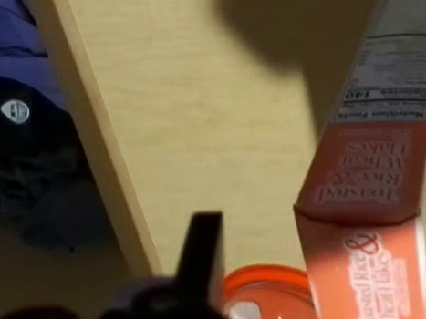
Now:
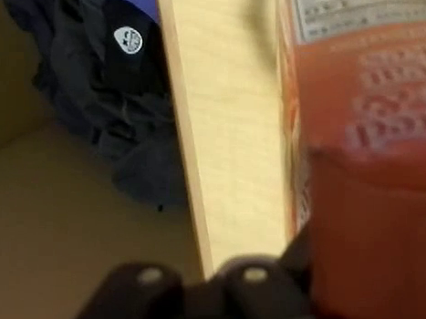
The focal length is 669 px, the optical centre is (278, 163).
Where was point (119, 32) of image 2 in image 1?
[5, 106]
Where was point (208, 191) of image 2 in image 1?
[148, 213]
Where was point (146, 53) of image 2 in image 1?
[34, 118]
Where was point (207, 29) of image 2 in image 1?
[129, 92]
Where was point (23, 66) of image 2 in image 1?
out of view
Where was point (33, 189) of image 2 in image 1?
out of view
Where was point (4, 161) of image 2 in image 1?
out of view
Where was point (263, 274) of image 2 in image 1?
on the gripper
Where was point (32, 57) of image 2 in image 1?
out of view
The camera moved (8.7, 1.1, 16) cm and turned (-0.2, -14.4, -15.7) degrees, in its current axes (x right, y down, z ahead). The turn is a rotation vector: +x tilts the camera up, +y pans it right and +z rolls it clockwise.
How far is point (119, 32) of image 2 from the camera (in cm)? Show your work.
Match in image 1: (5, 106)
Lens distortion: small
Corrected for the turn = (5, 106) rotated by (0.2, 14.4, 15.7) degrees = (208, 62)
Parallax in x = 208 − 119 = 89 px
Pixels from centre = 208 − 278 = -70 px
Depth = (focal length × move right − pixels from centre × move ahead) / parallax = (669 × 8.7 − (-70) × 16) / 89 = (5820.3 − (-1120)) / 89 = 6940.3 / 89 = 78.0 cm
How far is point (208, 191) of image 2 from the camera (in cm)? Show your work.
Match in image 1: (148, 213)
Lens distortion: small
Corrected for the turn = (148, 213) rotated by (0.2, 14.4, 15.7) degrees = (308, 196)
Parallax in x = 308 − 208 = 100 px
Pixels from centre = 308 − 278 = 30 px
Depth = (focal length × move right − pixels from centre × move ahead) / parallax = (669 × 8.7 − 30 × 16) / 100 = (5820.3 − 480) / 100 = 5340.3 / 100 = 53.4 cm
